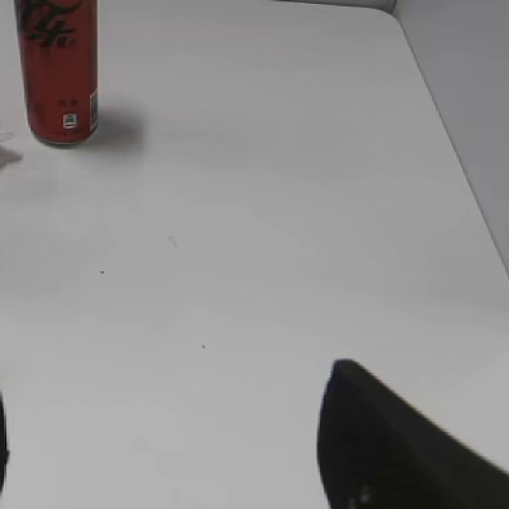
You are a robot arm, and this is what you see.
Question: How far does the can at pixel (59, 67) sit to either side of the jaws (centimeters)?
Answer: 6.8 cm to the left

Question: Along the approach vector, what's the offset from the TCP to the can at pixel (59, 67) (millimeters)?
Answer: around 364 mm

